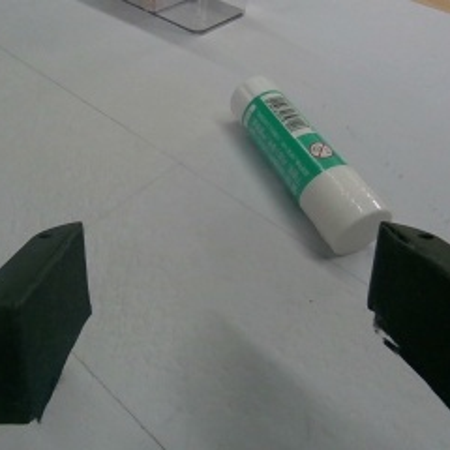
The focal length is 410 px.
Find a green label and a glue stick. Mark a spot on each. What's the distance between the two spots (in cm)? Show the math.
Green label: pixel (302, 154), depth ≈ 16.8 cm
Glue stick: pixel (345, 210), depth ≈ 15.2 cm
Offset in the image plane ≈ 2.6 cm
Depth offset = 16.8 - 15.2 = 1.6 cm
Straight-line distance = √(offset in the image plane² + depth offset²) = √(2.6² + 1.6²) = 3.1 cm
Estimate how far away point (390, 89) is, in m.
0.251
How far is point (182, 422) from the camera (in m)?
0.121
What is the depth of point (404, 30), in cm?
30.6
